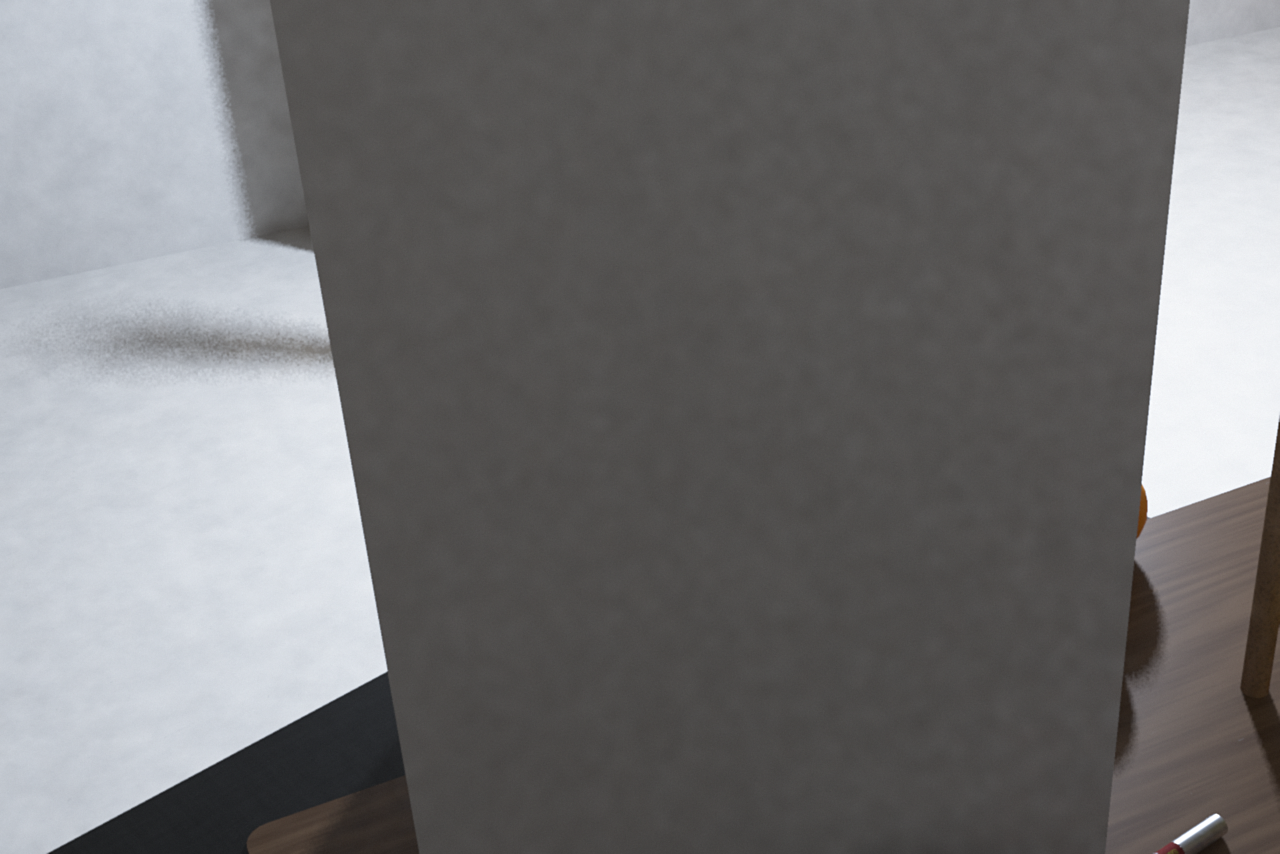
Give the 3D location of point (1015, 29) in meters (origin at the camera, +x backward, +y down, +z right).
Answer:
(-0.523, -0.122, 0.115)

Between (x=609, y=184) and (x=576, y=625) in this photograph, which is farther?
(x=576, y=625)

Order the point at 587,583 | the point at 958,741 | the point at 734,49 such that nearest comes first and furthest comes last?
the point at 734,49 < the point at 587,583 < the point at 958,741

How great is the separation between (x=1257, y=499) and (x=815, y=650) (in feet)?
1.779

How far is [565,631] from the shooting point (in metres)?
0.624

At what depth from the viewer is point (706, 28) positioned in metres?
0.516

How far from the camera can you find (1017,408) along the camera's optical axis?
1.941ft

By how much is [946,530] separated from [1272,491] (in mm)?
312

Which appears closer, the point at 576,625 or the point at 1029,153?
the point at 1029,153

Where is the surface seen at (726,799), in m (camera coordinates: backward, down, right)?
(-0.671, 0.146, 0.034)

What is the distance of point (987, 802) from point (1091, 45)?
30.9 centimetres

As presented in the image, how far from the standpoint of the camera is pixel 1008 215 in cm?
55.5

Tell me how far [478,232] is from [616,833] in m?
0.262

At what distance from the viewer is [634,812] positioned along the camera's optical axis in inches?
26.41

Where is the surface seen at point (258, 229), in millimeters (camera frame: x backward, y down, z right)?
(-3160, -364, -704)

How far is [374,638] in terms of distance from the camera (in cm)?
207.9

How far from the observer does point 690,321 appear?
56.5 cm

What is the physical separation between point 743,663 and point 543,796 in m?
0.097

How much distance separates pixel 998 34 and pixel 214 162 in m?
2.718

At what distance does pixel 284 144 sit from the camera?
3.105 metres

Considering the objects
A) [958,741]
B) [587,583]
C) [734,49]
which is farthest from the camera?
[958,741]

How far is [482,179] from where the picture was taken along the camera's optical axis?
0.534 m

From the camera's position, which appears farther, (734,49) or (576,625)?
(576,625)
